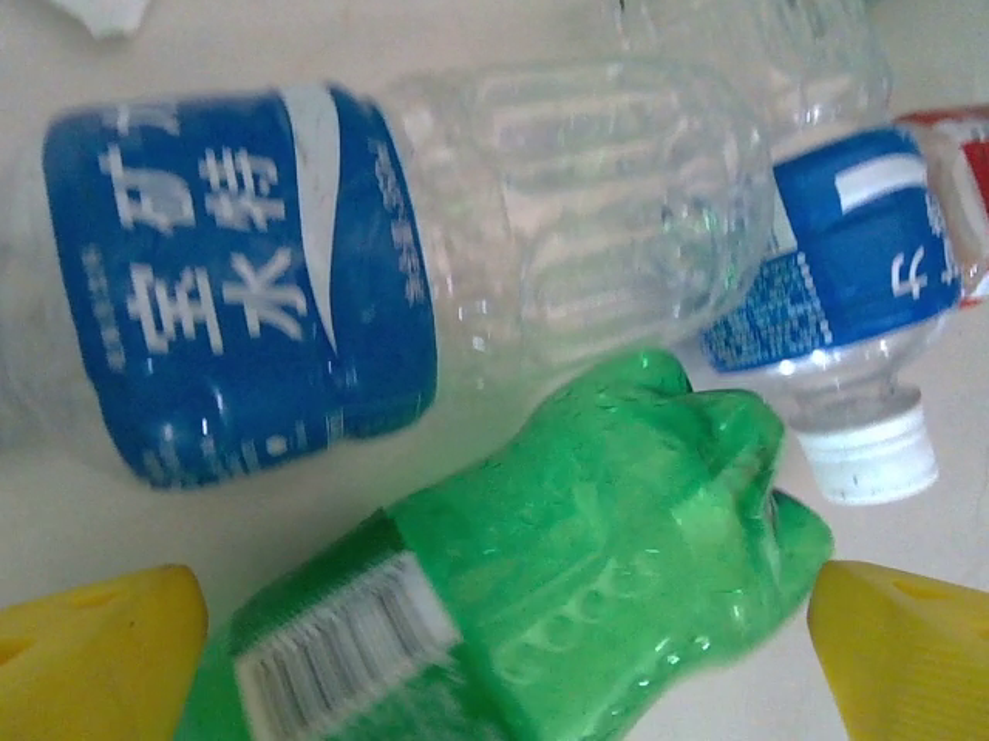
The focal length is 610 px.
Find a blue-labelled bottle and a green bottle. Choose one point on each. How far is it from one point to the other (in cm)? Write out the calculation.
Blue-labelled bottle: pixel (252, 278), depth ≈ 7.9 cm
Green bottle: pixel (527, 601), depth ≈ 9.0 cm
Gap in the image plane ≈ 5.9 cm
Depth gap = 9.0 - 7.9 = 1.1 cm
Distance = √(gap in the image plane² + depth gap²) = √(5.9² + 1.1²) = 6.0 cm
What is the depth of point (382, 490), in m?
0.14
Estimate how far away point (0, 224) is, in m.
0.08
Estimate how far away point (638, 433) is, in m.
0.10
